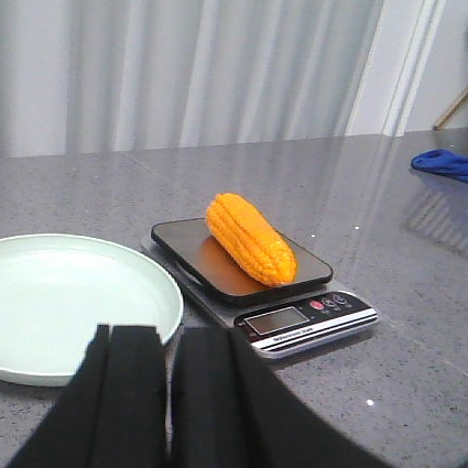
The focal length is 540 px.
Set the gripper width for the corn: how wide is it? A rough figure will do. Don't use digits. -> Five centimetres
